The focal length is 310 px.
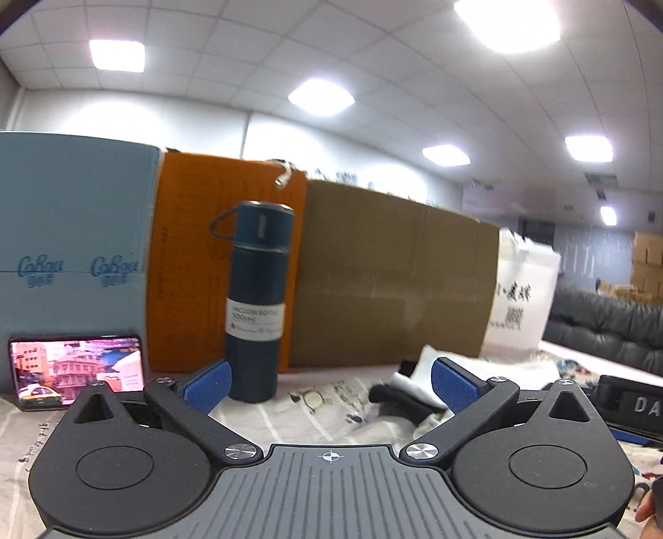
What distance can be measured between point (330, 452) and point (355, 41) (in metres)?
2.796

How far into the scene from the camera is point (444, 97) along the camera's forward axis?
8.703ft

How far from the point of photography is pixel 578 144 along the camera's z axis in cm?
254.9

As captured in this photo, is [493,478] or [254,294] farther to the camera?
[254,294]

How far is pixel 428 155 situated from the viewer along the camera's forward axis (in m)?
4.522

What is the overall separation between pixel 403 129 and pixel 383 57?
65.45 inches

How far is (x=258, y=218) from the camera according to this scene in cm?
31.0

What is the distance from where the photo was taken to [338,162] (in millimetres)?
4287

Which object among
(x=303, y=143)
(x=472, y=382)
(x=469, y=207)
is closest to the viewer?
(x=472, y=382)

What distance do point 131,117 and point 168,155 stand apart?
372.1cm

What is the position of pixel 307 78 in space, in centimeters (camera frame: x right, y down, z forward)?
(-27.0, -212.9, 267.1)

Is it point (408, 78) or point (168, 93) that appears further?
point (168, 93)

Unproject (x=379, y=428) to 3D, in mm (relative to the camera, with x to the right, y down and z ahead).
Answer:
(41, 129, 259)

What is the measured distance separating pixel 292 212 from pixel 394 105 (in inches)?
137.05

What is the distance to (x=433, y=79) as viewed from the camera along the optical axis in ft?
7.740

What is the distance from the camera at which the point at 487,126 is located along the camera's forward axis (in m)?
3.059

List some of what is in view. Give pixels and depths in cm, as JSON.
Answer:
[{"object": "white bag", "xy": [522, 290], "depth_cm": 65.2}, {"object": "dark blue vacuum bottle", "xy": [257, 307], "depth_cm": 32.4}, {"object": "brown cardboard box", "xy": [394, 282], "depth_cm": 49.6}, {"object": "orange box", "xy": [186, 265], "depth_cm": 36.0}, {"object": "lit phone", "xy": [76, 368], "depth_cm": 22.8}, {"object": "light blue box", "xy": [70, 231], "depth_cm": 22.6}]

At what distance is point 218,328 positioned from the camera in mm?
387
